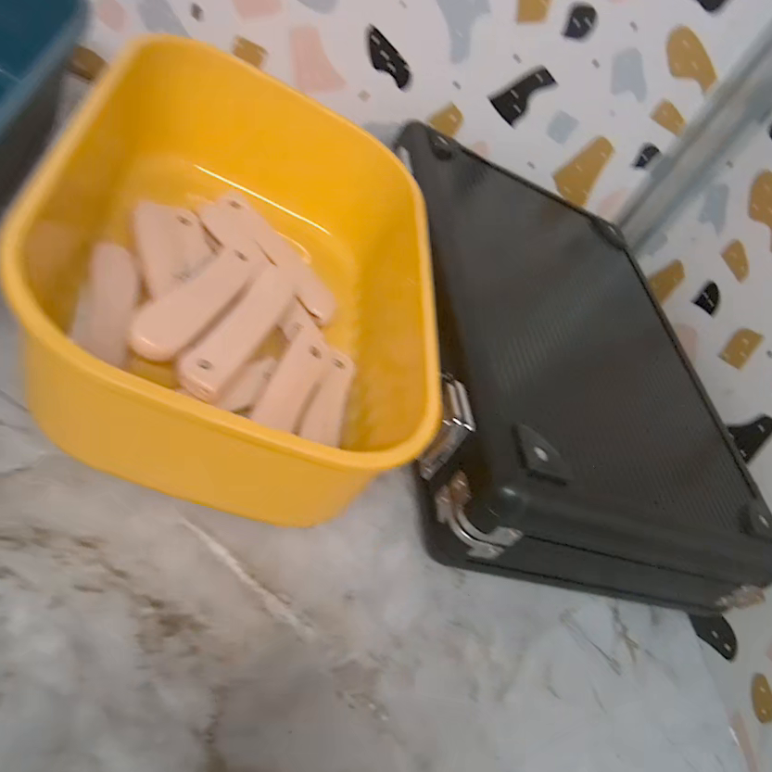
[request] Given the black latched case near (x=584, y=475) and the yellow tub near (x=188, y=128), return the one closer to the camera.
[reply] black latched case
